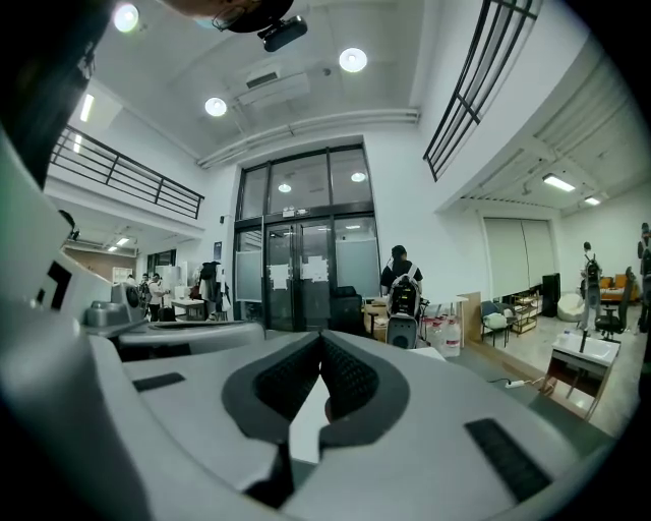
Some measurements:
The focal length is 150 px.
Q1. Which has the larger distance to the camera, point (219, 211) or point (402, 161)?
A1. Comparing how far point (219, 211) and point (402, 161) are from the camera, the farther is point (219, 211).

Q2. How far is point (236, 256) from where the picture was taken?
A2. The distance from the camera to point (236, 256) is 379 centimeters.

Q3. Tell me how far into the scene point (363, 297) sits, measured from the camera.
A3. The distance between the lens and point (363, 297) is 301 centimeters.

Q4. Where along the depth axis is point (358, 210), counting from the camera?
A4. The distance between the camera and point (358, 210) comes out to 313 centimeters.

Q5. Is the separation between point (344, 188) and the camera under 800 centimeters?
A5. yes

